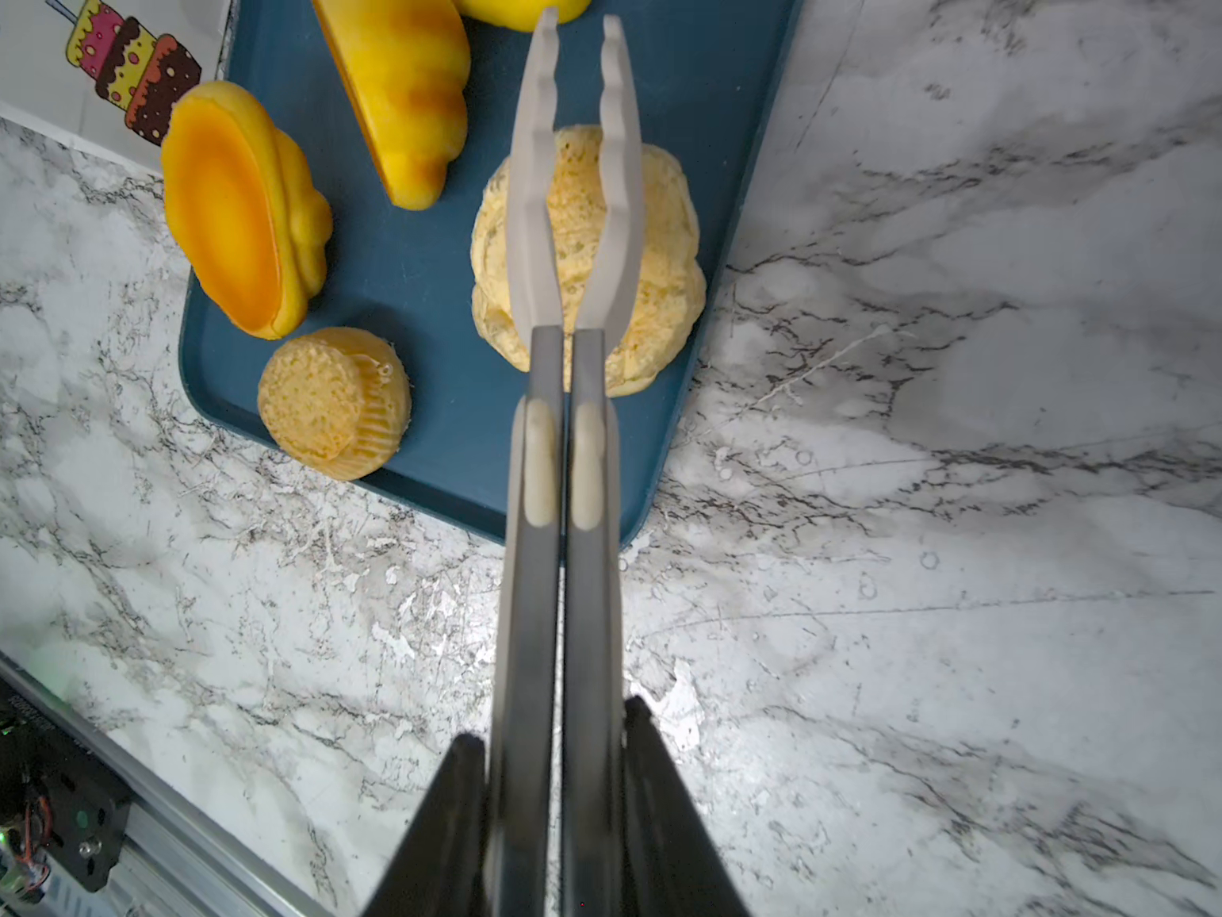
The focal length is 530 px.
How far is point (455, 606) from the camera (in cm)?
25.8
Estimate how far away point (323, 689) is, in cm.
28.7
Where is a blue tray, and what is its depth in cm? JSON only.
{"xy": [706, 47], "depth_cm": 20.6}
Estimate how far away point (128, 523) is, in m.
0.336
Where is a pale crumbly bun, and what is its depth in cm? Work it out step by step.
Position in the image: (331, 381)
Edges: (268, 364), (403, 431)
Size in the image = √((403 − 268)² + (431 − 364)²) = 151 px
True size ≈ 6.5 cm
Distance = focal length × true size / size in the image = 530 × 6.5 / 151 = 22.8 cm
